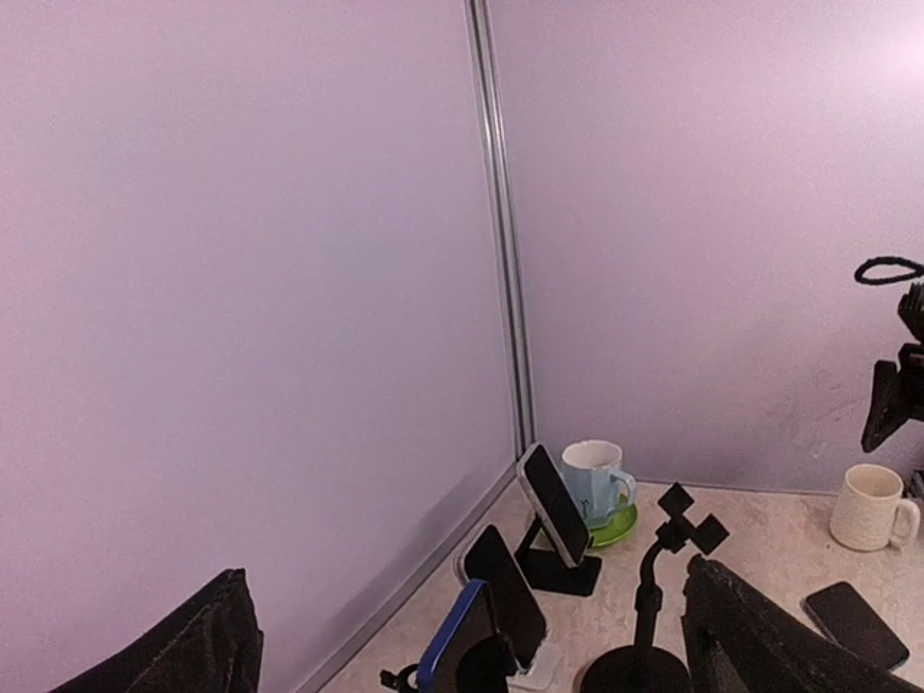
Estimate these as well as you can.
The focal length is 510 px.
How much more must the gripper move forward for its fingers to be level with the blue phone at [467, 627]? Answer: 7 cm
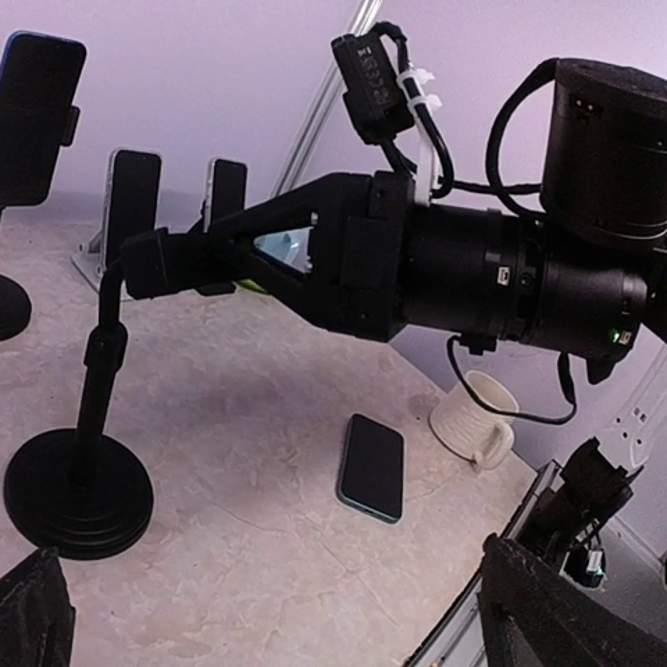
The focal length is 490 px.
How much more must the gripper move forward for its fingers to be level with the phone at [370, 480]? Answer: 30 cm
